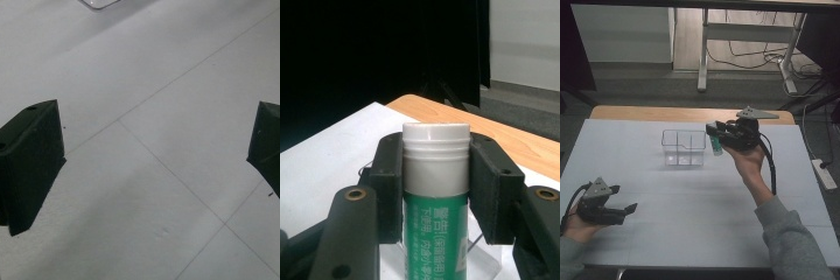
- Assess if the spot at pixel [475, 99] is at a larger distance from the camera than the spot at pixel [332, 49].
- yes
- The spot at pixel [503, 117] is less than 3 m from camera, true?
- yes
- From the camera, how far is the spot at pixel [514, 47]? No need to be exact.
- 1.6 m
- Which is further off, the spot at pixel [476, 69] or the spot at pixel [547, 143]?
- the spot at pixel [476, 69]
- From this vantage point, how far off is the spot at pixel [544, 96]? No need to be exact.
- 1.6 m
